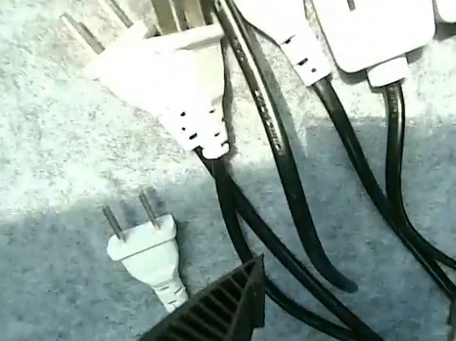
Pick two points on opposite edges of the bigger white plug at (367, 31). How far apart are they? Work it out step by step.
True span ≈ 3.0 cm
Edges: (323, 31), (433, 31)
Span in the image = 433 - 323 = 110 px
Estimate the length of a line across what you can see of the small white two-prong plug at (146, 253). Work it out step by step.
True span ≈ 2.2 cm
Edges: (112, 259), (177, 248)
Span in the image = sqrt((177 - 112)^2 + (259 - 248)^2) = 66 px
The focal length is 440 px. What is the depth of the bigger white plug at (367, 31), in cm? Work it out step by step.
Depth = focal length * true span / span in the image = 440 * 3.0 / 110 = 12.0 cm
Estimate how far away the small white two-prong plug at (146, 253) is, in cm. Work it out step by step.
Depth = focal length * true span / span in the image = 440 * 2.2 / 66 = 14.7 cm
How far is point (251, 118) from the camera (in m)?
0.147
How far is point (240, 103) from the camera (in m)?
0.145
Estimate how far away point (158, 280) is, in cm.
15.9
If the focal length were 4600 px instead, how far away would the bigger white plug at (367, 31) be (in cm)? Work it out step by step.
Depth = focal length * true span / span in the image = 4600 * 3.0 / 110 = 125.5 cm
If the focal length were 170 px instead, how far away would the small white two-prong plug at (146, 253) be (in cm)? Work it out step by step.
Depth = focal length * true span / span in the image = 170 * 2.2 / 66 = 5.7 cm
